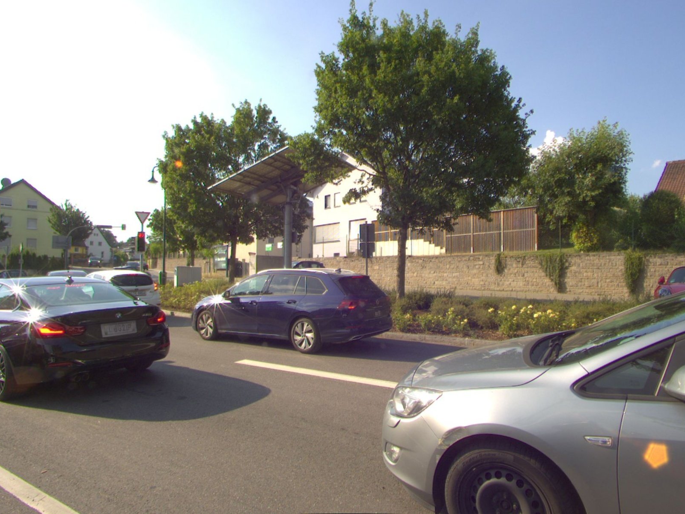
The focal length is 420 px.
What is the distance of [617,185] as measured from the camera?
824 inches

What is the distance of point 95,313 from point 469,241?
25.0 meters

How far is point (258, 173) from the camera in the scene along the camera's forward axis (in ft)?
47.1

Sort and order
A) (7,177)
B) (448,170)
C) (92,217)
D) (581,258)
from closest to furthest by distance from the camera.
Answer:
(448,170) < (581,258) < (92,217) < (7,177)

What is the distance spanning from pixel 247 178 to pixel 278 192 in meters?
1.83

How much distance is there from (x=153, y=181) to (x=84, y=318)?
19.8 metres

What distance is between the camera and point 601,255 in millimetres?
19473

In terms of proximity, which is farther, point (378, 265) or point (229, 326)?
point (378, 265)

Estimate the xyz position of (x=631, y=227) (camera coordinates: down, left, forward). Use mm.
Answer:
(-1349, -13685, 19739)

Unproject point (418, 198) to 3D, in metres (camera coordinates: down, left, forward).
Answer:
(-1.37, -1.89, 10.37)

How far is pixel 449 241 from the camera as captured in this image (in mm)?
28486

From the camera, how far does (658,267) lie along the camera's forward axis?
699 inches

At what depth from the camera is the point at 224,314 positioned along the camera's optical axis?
27.8 feet

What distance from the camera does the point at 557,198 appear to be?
838 inches

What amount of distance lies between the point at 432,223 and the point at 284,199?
279 inches

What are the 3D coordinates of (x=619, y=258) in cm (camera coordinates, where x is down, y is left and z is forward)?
(4, -1258, 1887)

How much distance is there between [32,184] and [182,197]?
57.3 meters

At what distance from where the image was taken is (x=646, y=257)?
18116mm

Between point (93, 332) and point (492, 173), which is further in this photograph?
point (492, 173)

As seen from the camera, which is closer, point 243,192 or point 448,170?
point 448,170

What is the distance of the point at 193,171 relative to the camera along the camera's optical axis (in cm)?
1665

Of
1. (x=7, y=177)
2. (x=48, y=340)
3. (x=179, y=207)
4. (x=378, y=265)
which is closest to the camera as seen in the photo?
(x=48, y=340)

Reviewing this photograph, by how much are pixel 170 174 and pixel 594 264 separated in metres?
19.6
